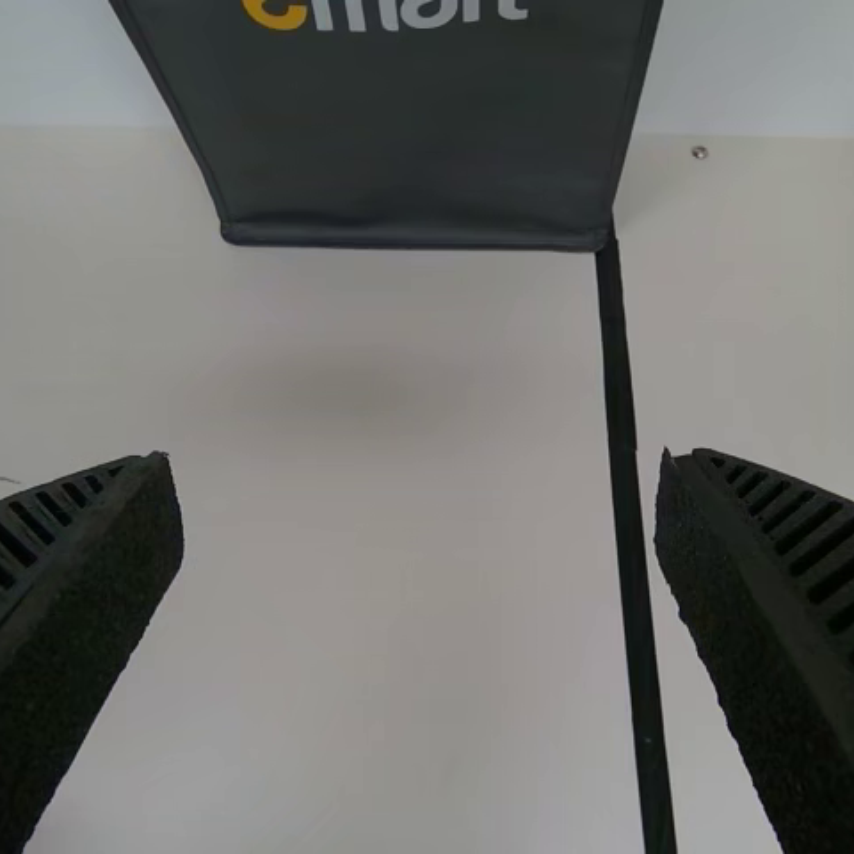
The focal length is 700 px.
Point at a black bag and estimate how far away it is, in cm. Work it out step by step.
Position in the image: (347, 123)
Endpoints: (180, 125), (630, 125)
Span in the image = 630 - 180 = 450 px
Real span: about 28.5 cm
Depth = focal length * real span / span in the image = 700 * 28.5 / 450 = 44.3 cm
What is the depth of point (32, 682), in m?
0.073
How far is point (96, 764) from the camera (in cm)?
38.4
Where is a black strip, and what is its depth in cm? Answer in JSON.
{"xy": [612, 312], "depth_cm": 51.5}
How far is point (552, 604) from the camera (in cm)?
42.5
